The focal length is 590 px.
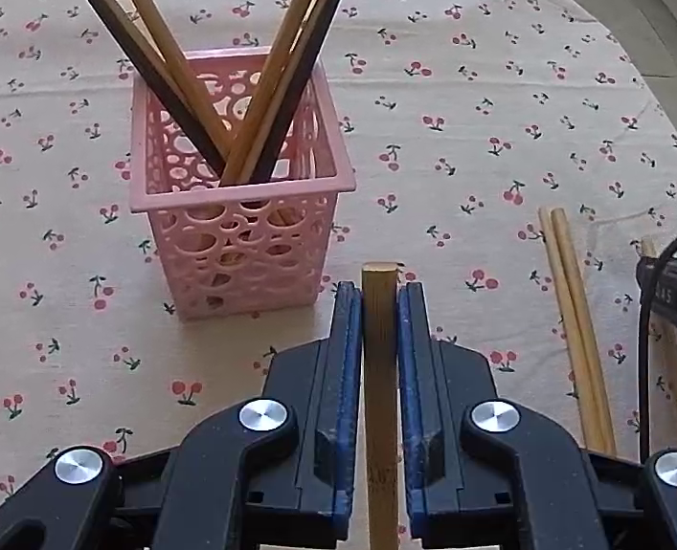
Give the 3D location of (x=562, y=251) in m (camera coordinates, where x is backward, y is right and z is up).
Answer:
(-0.318, 0.126, 0.011)

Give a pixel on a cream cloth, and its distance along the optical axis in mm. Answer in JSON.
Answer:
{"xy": [461, 70], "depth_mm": 376}

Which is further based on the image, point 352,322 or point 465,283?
point 465,283

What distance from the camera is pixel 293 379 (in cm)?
9.5

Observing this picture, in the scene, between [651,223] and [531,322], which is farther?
[651,223]

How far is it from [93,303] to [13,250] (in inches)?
2.23

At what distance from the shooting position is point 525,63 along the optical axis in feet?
1.276

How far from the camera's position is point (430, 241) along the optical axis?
314 mm

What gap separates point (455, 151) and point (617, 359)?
0.508 feet

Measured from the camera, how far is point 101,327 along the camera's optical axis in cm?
27.0

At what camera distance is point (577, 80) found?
1.277 ft

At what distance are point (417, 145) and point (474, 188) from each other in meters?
0.043

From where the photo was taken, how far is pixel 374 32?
37.8cm

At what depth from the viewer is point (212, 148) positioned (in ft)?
0.794

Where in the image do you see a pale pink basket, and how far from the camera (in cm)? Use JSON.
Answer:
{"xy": [245, 237], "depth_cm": 22.3}

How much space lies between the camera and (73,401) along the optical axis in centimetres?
25.1

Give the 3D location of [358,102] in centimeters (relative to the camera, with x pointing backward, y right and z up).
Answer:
(-35.3, 1.2, 10.6)

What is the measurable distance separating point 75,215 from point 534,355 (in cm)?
25.0

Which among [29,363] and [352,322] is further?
[29,363]
